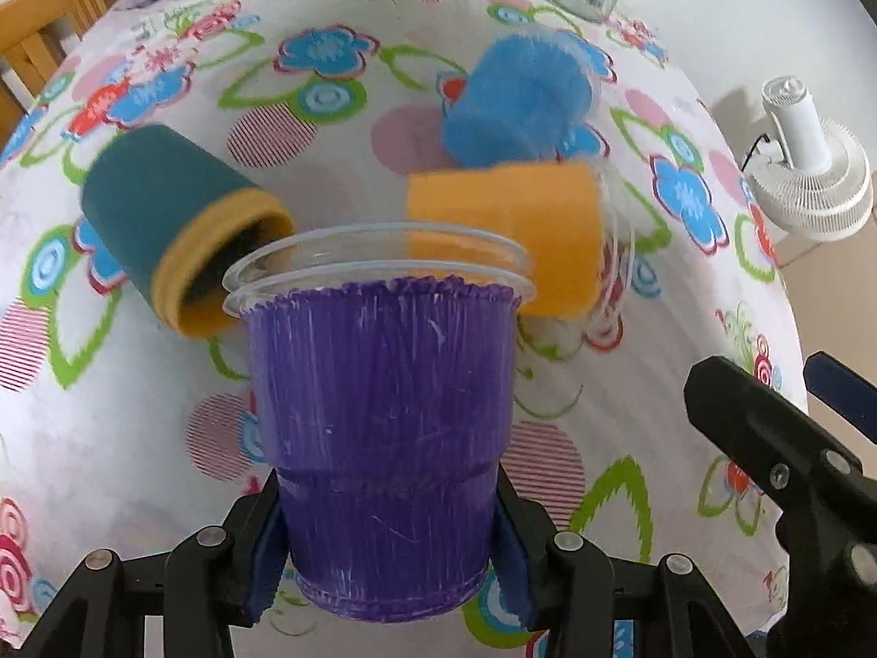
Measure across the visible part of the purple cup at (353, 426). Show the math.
Real span: about 5.5 cm
Edges: (261, 442), (512, 400)
Apparent span = sqrt((512 - 261)^2 + (442 - 400)^2) = 254 px
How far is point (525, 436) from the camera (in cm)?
16.8
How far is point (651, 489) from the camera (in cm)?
16.4
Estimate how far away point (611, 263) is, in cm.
19.2
